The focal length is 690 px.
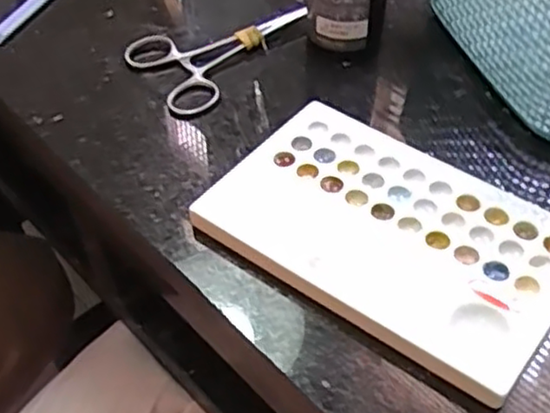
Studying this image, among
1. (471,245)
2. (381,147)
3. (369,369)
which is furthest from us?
(381,147)

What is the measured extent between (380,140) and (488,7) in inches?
3.40

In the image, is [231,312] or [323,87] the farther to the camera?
[323,87]

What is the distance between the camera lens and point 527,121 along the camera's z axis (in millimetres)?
350

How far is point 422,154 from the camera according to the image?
33.0cm

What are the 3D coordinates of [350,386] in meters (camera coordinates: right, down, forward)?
(0.029, 0.070, 0.262)

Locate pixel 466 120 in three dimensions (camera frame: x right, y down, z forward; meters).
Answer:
(0.099, -0.044, 0.365)

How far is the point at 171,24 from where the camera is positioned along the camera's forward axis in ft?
1.443

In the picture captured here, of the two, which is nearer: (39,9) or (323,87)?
(323,87)

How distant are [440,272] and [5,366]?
0.491 metres

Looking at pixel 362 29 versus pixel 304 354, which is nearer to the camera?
pixel 304 354

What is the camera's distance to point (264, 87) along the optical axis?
0.387 m

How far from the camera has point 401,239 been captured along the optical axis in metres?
0.300

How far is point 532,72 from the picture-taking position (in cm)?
33.6

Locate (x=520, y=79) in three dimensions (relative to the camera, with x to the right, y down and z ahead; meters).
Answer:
(0.119, -0.061, 0.345)

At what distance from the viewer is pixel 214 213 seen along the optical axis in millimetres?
312

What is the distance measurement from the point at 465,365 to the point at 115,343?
0.274m

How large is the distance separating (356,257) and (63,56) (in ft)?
0.761

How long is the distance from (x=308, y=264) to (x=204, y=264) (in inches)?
1.85

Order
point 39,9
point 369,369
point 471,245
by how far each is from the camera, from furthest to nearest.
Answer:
1. point 39,9
2. point 471,245
3. point 369,369

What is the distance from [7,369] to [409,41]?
0.469 meters

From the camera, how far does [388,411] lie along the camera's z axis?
25.5 cm

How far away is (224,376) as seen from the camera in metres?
0.405
